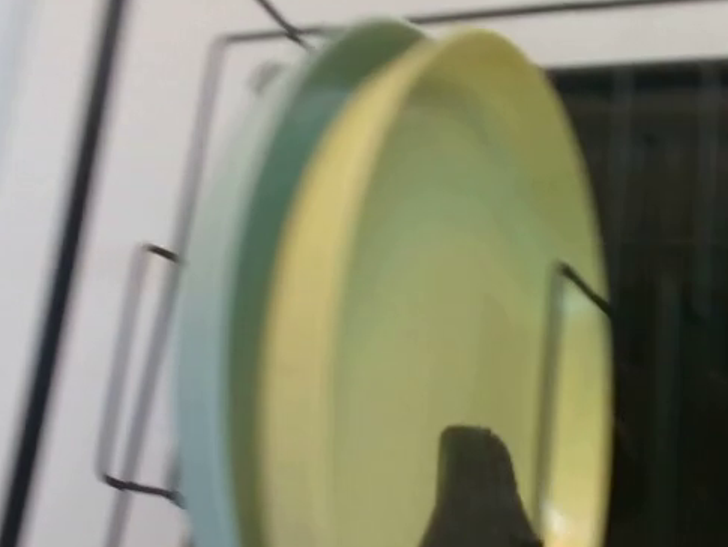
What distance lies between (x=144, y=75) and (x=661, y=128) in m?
0.285

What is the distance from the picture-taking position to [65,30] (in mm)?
549

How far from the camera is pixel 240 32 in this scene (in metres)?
0.483

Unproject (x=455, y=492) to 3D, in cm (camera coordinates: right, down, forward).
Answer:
(1.0, 2.3, 9.7)

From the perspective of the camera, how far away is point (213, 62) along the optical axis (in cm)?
47.7

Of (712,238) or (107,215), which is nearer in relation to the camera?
(712,238)

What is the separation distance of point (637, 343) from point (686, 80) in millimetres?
105

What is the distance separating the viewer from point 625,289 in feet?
1.126

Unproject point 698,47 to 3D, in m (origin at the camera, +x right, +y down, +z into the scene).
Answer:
(0.129, -0.087, 0.362)

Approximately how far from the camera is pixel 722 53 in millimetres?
359

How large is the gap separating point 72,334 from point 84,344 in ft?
0.037

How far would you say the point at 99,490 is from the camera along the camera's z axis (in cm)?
44.7

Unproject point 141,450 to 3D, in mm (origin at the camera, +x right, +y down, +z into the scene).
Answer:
(-109, 86, 440)

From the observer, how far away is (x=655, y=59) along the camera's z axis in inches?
14.47

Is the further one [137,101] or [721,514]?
[137,101]

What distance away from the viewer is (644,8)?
0.376m

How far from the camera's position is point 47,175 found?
523 mm

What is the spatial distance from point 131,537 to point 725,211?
29.8 centimetres

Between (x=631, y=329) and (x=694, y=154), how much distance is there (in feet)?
0.234

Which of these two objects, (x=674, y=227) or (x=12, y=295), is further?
(x=12, y=295)
